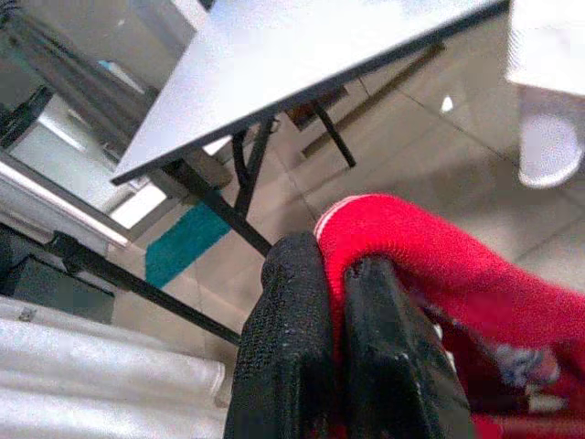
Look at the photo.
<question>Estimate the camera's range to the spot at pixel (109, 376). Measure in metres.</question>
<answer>0.536</answer>
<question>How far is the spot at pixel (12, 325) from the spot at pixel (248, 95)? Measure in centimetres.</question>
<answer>43.0</answer>
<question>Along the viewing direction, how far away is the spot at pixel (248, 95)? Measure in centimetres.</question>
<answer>47.2</answer>
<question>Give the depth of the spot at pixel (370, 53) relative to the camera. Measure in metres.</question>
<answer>0.358</answer>
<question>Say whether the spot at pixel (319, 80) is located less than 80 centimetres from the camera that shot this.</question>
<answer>yes</answer>
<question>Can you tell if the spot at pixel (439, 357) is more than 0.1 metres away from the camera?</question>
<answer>no</answer>
